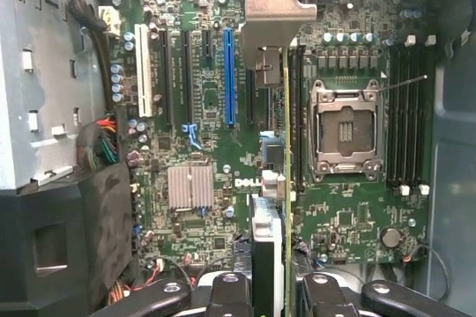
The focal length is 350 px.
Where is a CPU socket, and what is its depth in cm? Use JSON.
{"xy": [345, 117], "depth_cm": 34.6}
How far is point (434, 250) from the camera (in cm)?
35.7
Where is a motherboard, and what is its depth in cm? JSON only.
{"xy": [204, 139], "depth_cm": 34.6}
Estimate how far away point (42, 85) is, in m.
0.232
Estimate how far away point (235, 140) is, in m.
0.348
